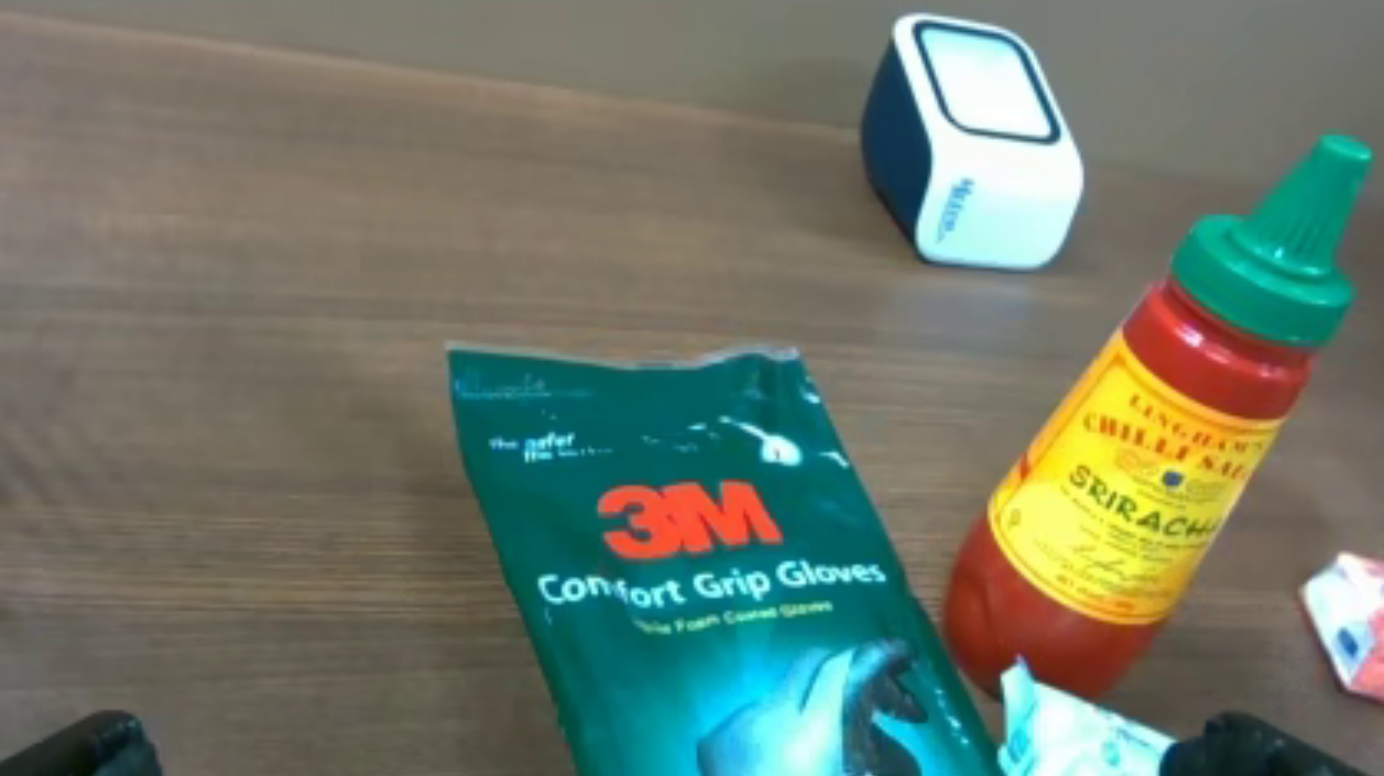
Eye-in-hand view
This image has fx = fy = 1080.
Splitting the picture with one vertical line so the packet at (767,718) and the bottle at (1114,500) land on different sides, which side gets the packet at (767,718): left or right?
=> Left
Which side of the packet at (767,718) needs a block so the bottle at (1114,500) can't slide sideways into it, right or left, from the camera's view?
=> Right
